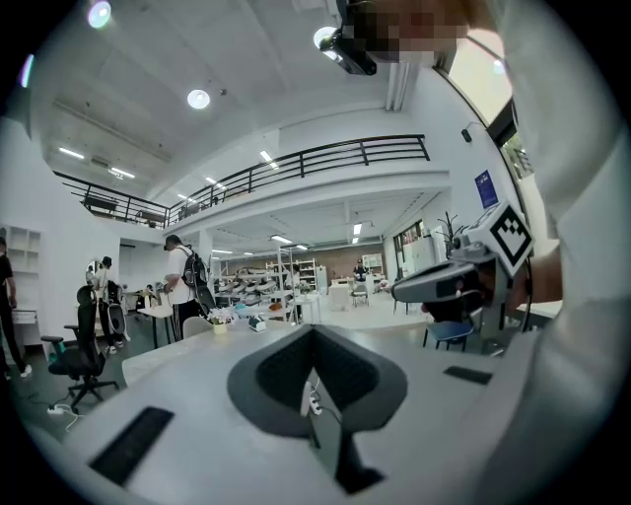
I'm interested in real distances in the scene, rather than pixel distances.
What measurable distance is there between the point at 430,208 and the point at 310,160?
295.3 centimetres

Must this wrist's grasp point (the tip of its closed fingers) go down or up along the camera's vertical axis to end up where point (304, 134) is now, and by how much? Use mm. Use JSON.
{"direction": "up", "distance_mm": 2945}

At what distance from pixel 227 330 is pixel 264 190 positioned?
251.7 centimetres

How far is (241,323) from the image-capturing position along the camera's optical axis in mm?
1251

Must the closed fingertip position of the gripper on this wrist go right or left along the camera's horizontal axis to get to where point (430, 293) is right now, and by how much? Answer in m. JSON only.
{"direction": "right", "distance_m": 0.117}

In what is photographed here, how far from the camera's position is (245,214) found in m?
2.90

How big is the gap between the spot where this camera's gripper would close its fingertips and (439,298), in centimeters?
12.5

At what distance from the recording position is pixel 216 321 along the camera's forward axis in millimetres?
992

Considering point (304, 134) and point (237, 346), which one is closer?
point (237, 346)

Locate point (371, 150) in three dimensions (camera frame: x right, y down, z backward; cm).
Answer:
(115.9, -208.2, -258.7)

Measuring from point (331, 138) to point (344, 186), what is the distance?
1558 mm

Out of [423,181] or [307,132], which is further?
[307,132]

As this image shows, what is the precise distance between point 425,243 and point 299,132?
3.92 metres

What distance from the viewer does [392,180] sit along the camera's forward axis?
2.26m

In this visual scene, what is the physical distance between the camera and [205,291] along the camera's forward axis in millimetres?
1657

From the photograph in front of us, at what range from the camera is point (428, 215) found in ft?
9.87

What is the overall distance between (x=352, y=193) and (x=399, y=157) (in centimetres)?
138.2

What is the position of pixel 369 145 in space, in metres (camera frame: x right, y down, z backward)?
(1.137, -2.220, -2.602)

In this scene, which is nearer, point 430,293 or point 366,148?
point 430,293

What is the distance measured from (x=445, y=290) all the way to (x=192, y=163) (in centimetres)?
625.7

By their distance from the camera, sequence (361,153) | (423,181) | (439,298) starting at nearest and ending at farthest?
(439,298) < (423,181) < (361,153)

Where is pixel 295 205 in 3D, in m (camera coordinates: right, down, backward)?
(-0.359, -0.852, -2.657)

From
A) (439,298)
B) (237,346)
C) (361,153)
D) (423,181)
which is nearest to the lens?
(439,298)

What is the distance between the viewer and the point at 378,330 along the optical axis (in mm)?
2718

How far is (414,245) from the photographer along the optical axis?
3.19 m

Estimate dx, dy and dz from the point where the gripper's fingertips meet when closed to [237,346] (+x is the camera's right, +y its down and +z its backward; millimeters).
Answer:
(-505, 557, -680)

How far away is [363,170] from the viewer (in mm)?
2308
